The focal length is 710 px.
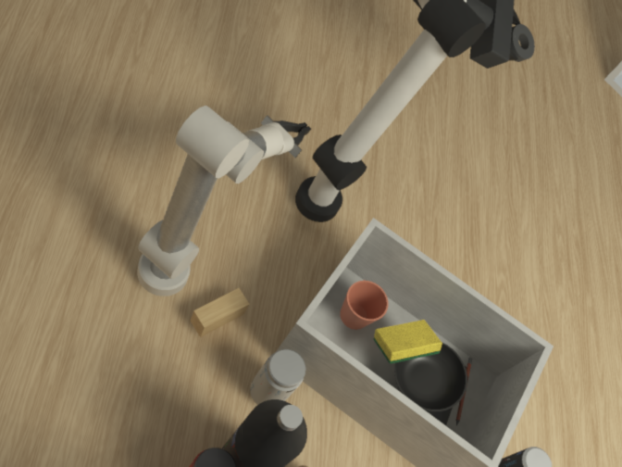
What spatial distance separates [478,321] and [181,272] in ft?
1.76

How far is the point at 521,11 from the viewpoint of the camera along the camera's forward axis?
6.418 ft

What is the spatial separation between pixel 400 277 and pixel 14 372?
2.280 ft

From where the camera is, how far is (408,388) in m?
1.28

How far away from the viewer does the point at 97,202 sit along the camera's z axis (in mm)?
1327

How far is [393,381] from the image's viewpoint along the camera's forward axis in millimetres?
1323

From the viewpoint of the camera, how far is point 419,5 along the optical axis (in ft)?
4.12

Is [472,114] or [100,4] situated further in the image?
[472,114]

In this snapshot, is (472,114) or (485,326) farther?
(472,114)

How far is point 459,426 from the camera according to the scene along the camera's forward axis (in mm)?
1317

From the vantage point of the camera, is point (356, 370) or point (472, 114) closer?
point (356, 370)

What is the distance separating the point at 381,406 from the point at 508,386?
0.26 meters

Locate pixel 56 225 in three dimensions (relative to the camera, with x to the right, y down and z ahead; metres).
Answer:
(-0.465, -0.014, 1.282)

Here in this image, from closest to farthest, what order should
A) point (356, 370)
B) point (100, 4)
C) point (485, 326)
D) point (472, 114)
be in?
1. point (356, 370)
2. point (485, 326)
3. point (100, 4)
4. point (472, 114)

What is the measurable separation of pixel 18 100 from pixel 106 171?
0.23 metres

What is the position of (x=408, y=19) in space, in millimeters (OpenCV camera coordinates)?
(246, -539, 1816)

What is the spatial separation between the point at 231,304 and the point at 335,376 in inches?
8.75

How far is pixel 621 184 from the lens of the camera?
5.713ft

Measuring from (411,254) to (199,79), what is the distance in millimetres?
620

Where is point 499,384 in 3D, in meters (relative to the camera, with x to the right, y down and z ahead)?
(0.349, 0.279, 1.344)

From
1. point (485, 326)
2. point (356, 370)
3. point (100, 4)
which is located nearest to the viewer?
point (356, 370)

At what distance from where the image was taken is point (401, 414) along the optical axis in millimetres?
1155

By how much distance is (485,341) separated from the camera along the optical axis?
4.369 ft
